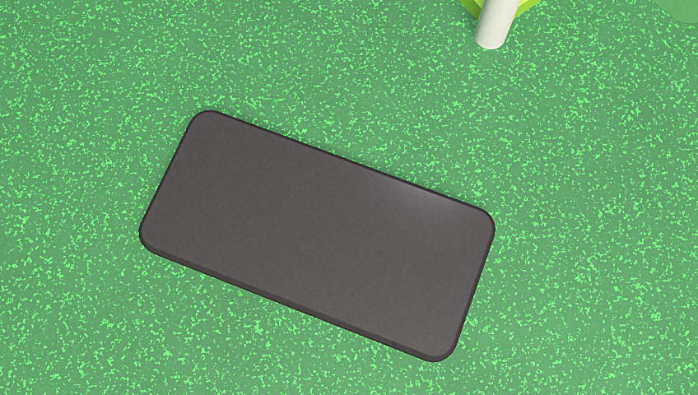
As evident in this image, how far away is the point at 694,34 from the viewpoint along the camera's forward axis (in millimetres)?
367

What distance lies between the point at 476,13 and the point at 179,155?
0.153 metres

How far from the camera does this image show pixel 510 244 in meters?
0.337

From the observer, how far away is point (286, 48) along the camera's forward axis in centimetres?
36.5

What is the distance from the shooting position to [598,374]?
321 mm

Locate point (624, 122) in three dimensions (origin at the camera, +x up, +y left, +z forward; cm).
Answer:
(3.4, -12.6, 35.4)

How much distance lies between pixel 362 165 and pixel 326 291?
0.058 meters

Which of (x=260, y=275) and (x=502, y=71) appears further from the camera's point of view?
(x=502, y=71)

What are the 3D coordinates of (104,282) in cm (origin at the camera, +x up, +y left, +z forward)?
(-3.7, 10.5, 33.3)

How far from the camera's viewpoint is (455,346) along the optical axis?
318 mm

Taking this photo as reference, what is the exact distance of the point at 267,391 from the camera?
12.57 inches

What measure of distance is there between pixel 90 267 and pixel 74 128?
66mm

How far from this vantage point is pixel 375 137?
0.352m

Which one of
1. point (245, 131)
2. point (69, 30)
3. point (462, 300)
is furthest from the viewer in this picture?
point (69, 30)

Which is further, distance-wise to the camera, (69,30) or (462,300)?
(69,30)

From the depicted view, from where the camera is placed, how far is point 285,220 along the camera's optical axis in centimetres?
33.2

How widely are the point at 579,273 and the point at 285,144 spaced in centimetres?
13.9

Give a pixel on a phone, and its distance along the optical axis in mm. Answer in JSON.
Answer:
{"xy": [320, 234], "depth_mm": 330}
